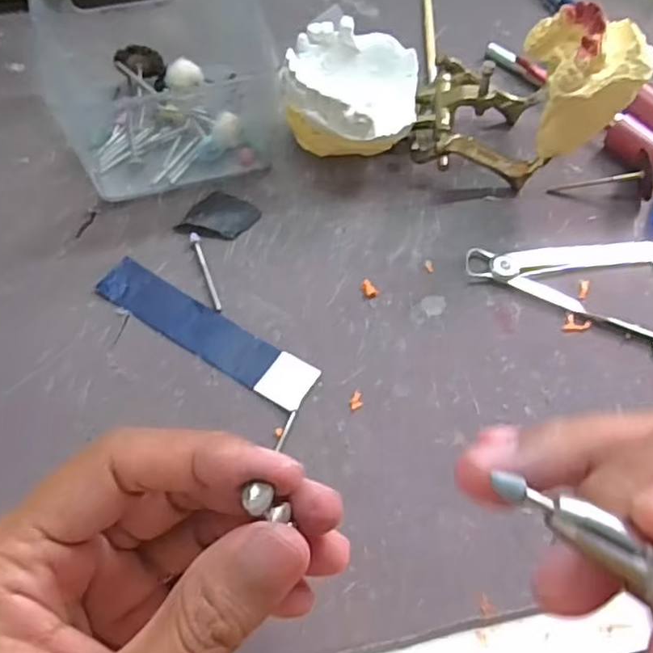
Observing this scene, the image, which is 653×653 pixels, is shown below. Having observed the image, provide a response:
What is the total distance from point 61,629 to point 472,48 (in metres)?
0.35

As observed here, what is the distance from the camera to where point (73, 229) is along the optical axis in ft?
0.96

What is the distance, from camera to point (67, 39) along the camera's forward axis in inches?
12.18

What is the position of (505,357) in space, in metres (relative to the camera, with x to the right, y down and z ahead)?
(0.076, 0.013, 0.270)

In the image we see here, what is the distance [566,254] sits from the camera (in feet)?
0.97

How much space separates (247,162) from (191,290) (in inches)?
2.91

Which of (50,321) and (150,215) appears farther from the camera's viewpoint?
(150,215)

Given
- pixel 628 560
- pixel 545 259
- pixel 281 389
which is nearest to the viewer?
pixel 628 560

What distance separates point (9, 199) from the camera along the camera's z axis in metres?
0.30

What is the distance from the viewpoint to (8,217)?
295 mm

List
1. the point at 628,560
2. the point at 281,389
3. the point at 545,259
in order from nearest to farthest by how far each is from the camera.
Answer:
the point at 628,560
the point at 281,389
the point at 545,259

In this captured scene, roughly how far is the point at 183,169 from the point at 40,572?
205 mm

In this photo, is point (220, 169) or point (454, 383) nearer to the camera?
point (454, 383)

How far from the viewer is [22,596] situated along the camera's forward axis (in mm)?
148

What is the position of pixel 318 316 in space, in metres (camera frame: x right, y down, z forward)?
(-0.003, -0.004, 0.277)

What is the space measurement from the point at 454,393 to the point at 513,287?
0.06m

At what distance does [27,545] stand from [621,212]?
0.950ft

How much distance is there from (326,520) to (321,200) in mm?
191

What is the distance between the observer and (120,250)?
11.34 inches

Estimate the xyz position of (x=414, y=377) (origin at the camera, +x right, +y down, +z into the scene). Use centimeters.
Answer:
(3.6, 2.1, 26.5)

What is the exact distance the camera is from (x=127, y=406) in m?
0.25

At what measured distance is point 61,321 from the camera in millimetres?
271
